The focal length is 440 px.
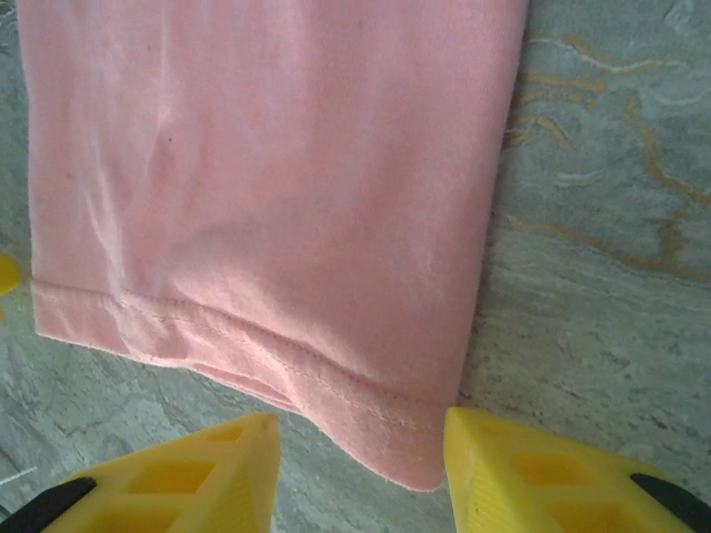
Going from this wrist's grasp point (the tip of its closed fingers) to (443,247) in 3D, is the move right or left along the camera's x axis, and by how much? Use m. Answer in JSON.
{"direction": "right", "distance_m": 0.019}

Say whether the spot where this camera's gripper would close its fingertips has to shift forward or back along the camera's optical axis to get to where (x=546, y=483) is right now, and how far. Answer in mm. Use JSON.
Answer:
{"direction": "back", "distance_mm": 20}

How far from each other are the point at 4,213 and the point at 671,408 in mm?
280

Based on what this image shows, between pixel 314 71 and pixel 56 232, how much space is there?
140 mm

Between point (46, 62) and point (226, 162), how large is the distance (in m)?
0.118

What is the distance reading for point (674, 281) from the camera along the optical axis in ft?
0.267

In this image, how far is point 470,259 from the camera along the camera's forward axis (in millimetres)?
98

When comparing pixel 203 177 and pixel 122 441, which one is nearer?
pixel 203 177

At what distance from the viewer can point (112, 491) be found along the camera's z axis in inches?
2.43

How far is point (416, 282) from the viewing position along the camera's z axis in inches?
4.02

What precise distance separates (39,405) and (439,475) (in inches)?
8.81

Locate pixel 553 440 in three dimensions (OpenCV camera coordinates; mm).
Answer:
(34, 30, 75)

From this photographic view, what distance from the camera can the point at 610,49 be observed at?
0.268 ft

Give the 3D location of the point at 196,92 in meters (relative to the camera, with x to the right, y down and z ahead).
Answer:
(-0.050, -0.054, 0.134)

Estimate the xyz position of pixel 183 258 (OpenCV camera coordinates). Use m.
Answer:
(-0.053, -0.003, 0.133)

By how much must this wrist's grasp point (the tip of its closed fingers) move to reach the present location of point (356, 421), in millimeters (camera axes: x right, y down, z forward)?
(-1, 3, 15)

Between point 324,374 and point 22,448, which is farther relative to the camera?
point 22,448

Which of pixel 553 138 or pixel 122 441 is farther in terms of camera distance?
pixel 122 441

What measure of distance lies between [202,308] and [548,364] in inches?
3.77

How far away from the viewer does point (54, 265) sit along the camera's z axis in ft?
0.592

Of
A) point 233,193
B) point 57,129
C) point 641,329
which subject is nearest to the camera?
point 641,329

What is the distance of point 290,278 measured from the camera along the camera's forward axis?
114mm

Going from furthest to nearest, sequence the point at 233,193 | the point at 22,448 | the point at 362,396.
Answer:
1. the point at 22,448
2. the point at 233,193
3. the point at 362,396

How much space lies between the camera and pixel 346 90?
106 millimetres

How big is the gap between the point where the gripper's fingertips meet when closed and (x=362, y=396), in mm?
14

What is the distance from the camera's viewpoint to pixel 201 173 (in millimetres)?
134
